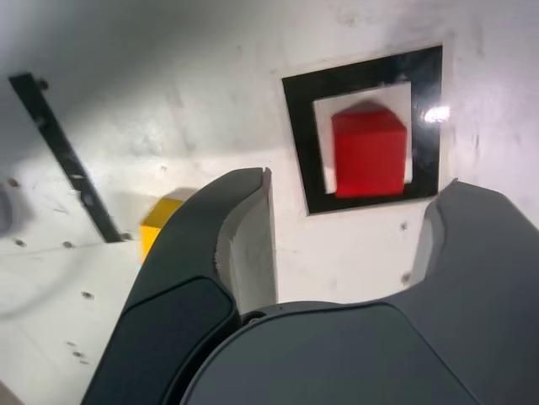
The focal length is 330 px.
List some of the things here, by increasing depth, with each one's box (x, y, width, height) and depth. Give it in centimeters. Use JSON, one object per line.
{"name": "red cube", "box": [332, 110, 75, 87], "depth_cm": 18.6}
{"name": "yellow cube", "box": [141, 197, 41, 65], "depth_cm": 26.0}

